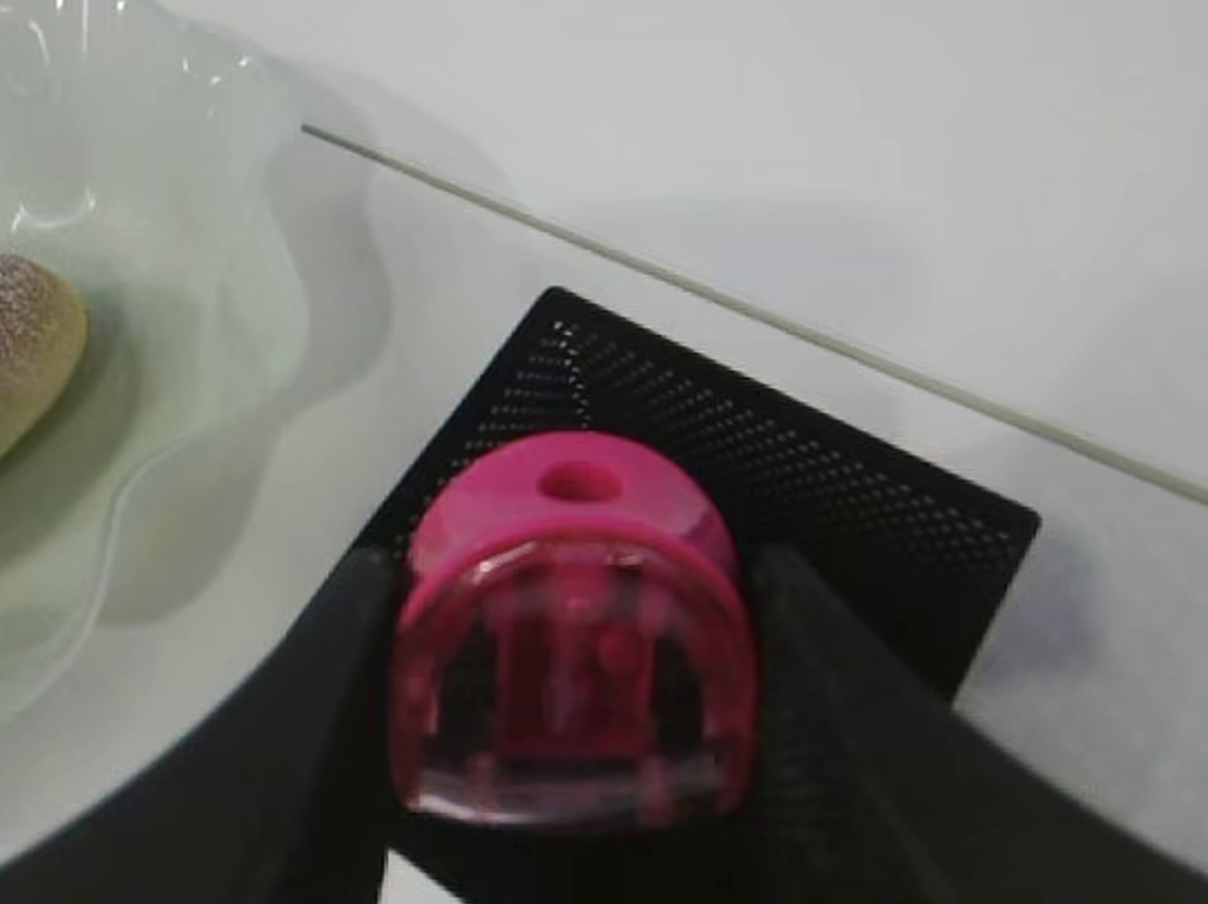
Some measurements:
width of the pink pencil sharpener? No need to be exact.
approximately 3cm
Depth estimate for the pink pencil sharpener, please. No need to be exact.
approximately 10cm
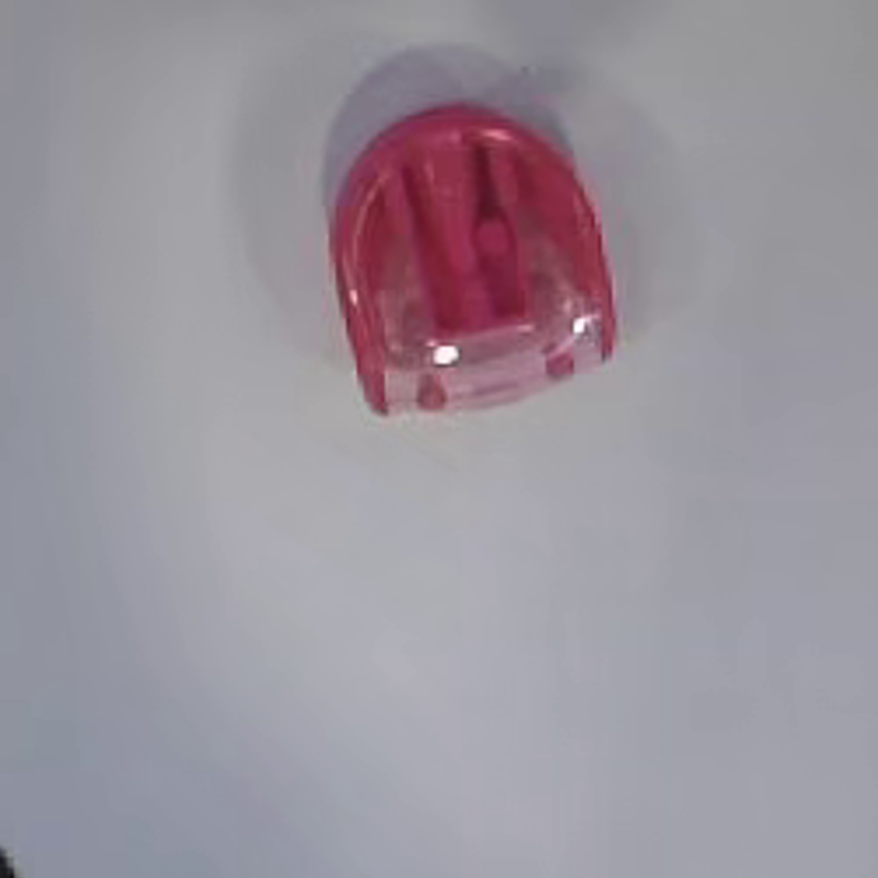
Depth estimate for the pink pencil sharpener, please. No need to be exact.
approximately 23cm
